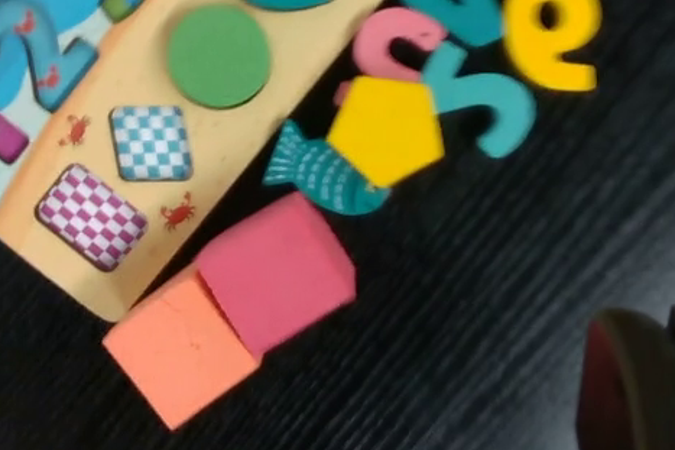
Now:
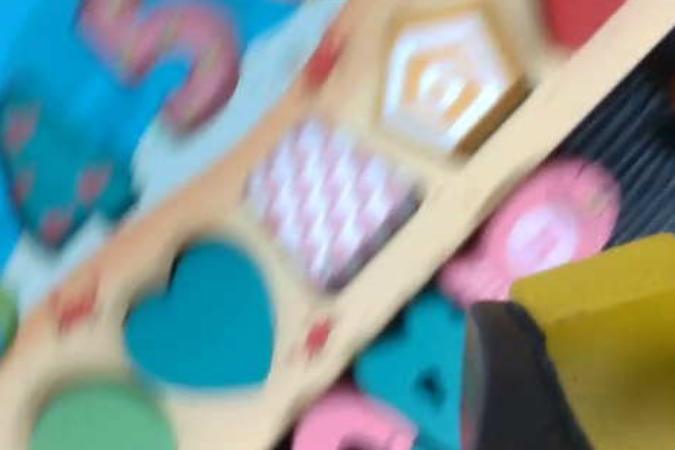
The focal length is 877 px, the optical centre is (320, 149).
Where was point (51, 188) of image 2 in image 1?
out of view
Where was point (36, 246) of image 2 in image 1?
out of view
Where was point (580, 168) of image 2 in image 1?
out of view
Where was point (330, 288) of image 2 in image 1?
out of view
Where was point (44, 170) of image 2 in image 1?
out of view
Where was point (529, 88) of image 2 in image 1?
out of view
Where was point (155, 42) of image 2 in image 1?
out of view
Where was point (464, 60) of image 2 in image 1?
out of view
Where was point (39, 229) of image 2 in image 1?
out of view
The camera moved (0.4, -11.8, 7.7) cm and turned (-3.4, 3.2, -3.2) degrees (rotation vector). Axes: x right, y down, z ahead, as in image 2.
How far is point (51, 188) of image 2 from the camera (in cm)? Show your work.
Match in image 1: out of view, so can't triangulate
Estimated depth: about 20.6 cm
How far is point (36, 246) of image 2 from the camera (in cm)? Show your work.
Match in image 1: out of view, so can't triangulate
Estimated depth: about 20.9 cm
